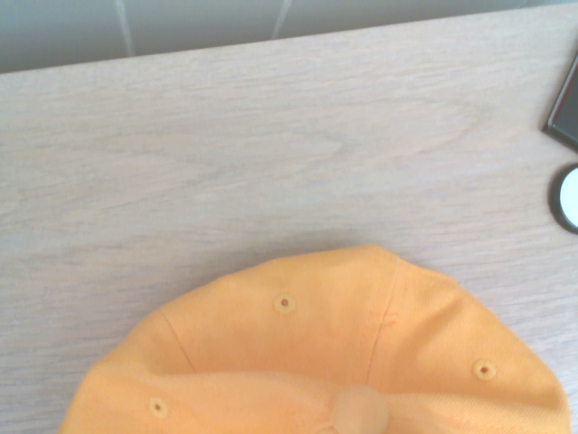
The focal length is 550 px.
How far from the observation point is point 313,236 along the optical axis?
0.763 ft

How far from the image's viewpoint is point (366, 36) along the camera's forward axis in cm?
24.6

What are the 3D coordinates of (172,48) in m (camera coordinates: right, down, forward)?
(-0.077, -0.107, 0.360)

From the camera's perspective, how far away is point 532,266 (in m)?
0.251

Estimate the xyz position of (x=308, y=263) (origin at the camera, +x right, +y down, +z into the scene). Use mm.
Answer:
(7, 19, 205)

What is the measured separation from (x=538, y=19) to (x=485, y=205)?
3.73 inches

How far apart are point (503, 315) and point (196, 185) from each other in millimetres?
147

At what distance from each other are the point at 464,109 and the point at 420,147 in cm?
2.8

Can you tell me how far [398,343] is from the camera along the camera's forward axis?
0.198 metres

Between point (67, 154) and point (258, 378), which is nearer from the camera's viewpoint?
point (258, 378)

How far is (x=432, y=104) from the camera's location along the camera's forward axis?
248 mm

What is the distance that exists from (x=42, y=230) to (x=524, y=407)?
0.600 ft

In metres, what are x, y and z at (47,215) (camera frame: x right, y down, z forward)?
(-0.094, 0.001, 0.213)

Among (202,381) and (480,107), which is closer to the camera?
(202,381)

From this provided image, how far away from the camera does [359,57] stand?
0.244 meters

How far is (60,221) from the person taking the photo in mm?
214

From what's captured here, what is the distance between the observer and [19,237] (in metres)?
0.211

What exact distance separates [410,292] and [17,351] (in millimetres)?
149

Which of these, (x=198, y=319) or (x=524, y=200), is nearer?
(x=198, y=319)

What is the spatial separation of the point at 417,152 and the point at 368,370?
0.332 ft

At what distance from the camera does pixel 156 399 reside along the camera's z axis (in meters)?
0.167
